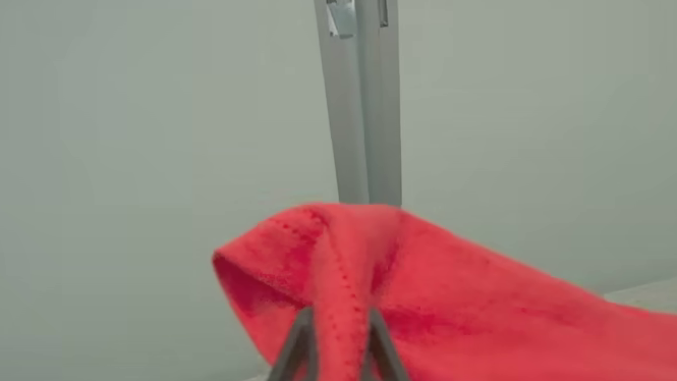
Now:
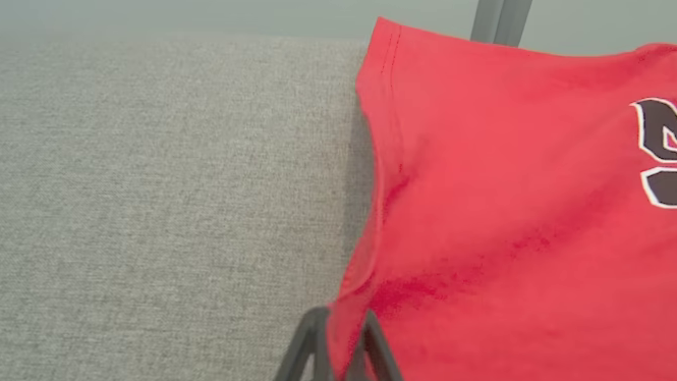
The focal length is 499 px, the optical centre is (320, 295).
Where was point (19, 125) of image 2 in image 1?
out of view
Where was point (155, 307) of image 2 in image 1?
out of view
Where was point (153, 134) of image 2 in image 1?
out of view
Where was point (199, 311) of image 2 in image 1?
out of view
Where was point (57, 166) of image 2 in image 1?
out of view
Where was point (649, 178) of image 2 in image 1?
out of view
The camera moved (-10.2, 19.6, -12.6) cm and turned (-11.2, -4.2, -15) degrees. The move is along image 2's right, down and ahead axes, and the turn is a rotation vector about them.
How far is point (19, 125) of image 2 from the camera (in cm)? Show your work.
Same point in image 1: out of view, so can't triangulate
Estimated depth ≈ 24.4 cm
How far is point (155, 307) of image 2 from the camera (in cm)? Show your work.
Same point in image 1: out of view, so can't triangulate
Estimated depth ≈ 16.7 cm
